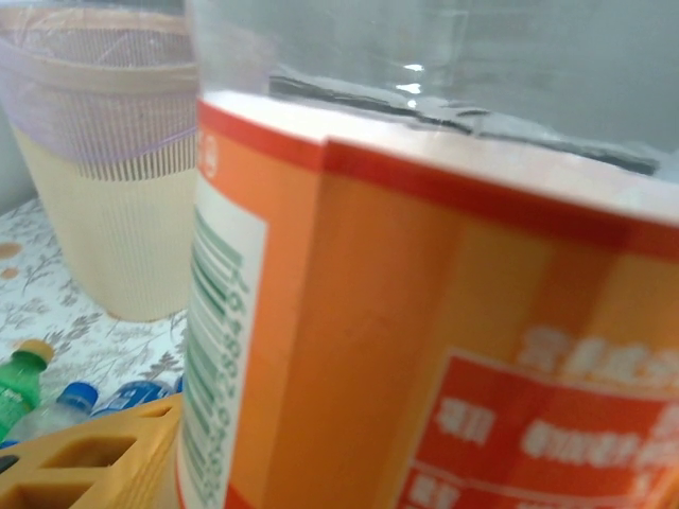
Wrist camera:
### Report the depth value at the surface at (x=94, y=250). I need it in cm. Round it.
44 centimetres

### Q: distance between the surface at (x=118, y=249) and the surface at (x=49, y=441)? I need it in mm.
418 millimetres

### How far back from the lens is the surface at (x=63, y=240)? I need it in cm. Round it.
45 centimetres

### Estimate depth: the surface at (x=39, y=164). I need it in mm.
380 millimetres

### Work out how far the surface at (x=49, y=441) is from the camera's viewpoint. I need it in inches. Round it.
3 inches

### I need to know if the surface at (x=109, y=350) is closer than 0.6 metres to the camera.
yes

